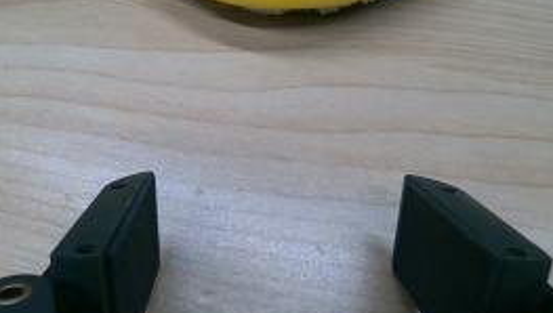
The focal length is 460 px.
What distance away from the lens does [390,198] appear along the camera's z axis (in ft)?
0.393

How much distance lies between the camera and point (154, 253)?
0.099 metres

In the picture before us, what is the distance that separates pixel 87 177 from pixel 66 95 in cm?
3.0

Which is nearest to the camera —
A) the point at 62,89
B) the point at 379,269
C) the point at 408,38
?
the point at 379,269

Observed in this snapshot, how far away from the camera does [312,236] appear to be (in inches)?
4.42

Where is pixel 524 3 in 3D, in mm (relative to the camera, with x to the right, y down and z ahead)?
(84, -52, 166)

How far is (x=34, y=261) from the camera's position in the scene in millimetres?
103

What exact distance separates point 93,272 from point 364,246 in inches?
2.73

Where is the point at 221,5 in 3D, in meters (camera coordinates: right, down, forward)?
(-0.018, -0.050, 0.155)

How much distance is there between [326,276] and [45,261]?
2.64 inches

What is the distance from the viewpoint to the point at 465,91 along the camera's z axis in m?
0.142

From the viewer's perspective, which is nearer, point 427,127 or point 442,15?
point 427,127

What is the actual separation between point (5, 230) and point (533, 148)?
141mm

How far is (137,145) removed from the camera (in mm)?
123

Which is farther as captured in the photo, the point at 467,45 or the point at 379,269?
the point at 467,45

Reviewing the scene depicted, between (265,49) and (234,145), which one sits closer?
(234,145)

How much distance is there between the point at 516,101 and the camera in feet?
0.463

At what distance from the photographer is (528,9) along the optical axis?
0.164 meters

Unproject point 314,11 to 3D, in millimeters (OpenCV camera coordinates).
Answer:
(11, -45, 149)

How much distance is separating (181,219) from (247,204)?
0.055 feet

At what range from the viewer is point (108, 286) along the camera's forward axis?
2.50 inches

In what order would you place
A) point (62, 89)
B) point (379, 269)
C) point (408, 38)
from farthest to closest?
point (408, 38) → point (62, 89) → point (379, 269)

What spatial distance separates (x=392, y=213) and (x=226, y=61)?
0.067 meters
